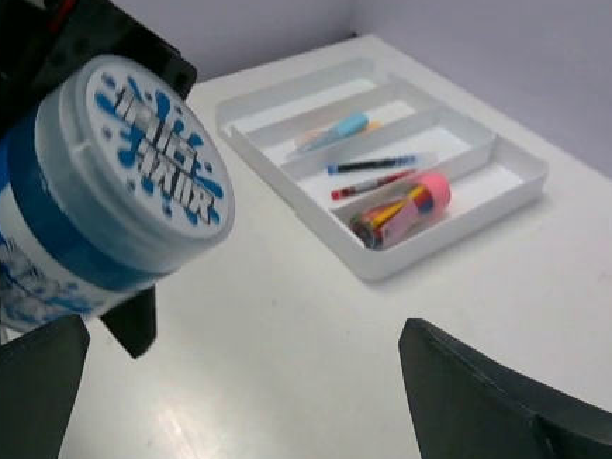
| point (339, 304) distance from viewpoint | 54.2 centimetres |
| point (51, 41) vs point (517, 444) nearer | Point (517, 444) |
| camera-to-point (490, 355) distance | 50.8 centimetres |
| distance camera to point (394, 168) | 69.8 centimetres |
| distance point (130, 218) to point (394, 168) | 58.3 centimetres |
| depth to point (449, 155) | 72.4 centimetres |
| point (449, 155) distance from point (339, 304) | 28.8 centimetres |
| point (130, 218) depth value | 14.0 centimetres |
